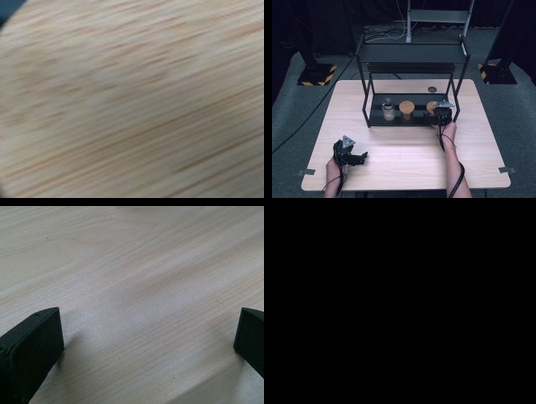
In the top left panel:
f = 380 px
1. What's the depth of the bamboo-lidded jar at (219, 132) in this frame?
~0.067 meters
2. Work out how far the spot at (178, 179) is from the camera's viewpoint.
~0.061 meters
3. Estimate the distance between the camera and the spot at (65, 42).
~0.080 meters
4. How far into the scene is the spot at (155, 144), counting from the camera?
~0.065 meters
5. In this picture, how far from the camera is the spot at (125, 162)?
~0.063 meters
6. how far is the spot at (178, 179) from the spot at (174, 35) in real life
~0.034 meters
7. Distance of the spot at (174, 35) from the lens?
~0.082 meters
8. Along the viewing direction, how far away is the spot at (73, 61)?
~0.077 meters
